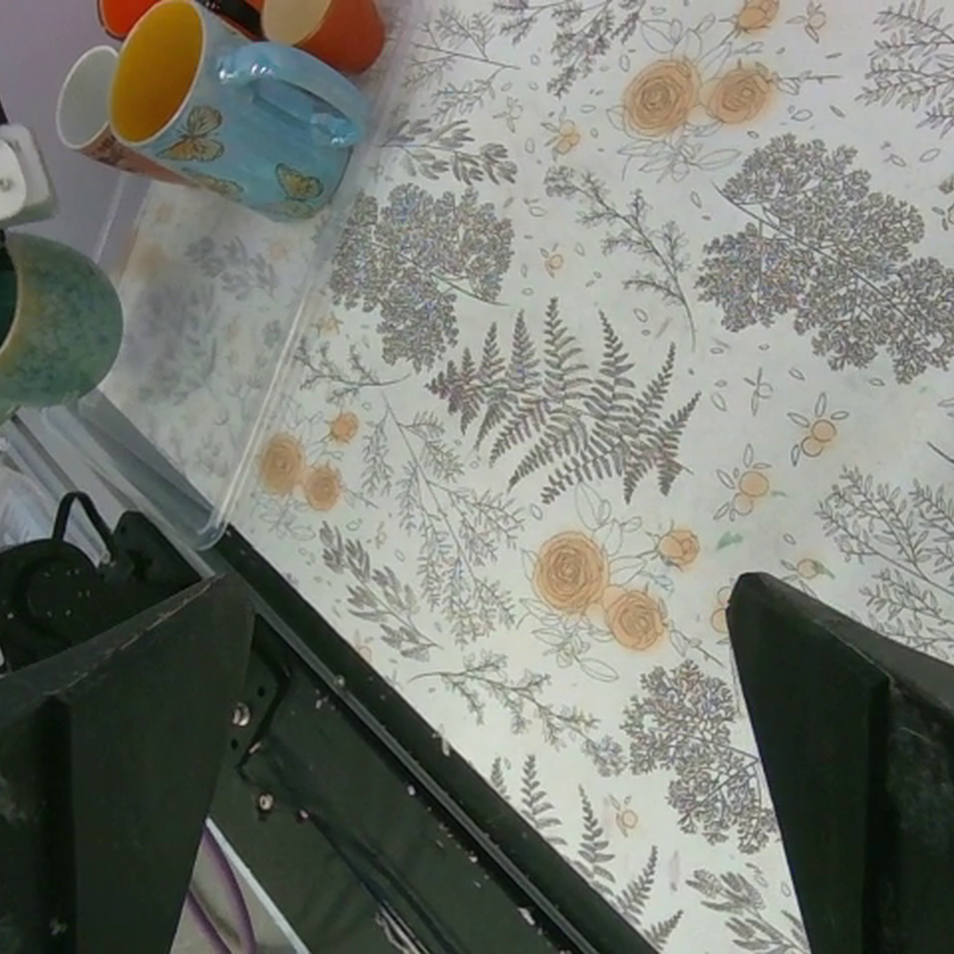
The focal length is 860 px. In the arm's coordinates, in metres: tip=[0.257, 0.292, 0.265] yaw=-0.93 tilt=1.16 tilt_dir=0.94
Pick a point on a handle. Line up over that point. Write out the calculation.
Handle: at (265, 60)
Going straight down, the gripper lands at: (831, 627)
Error right in the picture ≈ -0.230 m
Error up in the picture ≈ 0.287 m
Picture right, in the arm's axes = (cos(yaw), sin(yaw)) = (cos(-0.93), sin(-0.93)) = (0.598, -0.802)
Picture up, in the arm's axes = (-sin(yaw), cos(yaw)) = (0.802, 0.598)
Move = error right × picture right + error up × picture up = -0.230 × (0.598, -0.802) + 0.287 × (0.802, 0.598) = (0.093, 0.356) m
New position = tip + move = (0.257, 0.292) + (0.093, 0.356) = (0.350, 0.648) m
Distance to move = √(0.093² + 0.356²) = 0.368 m
Lined up before the move (within 0.02 m)? 0.368 ≥ 0.02, so no
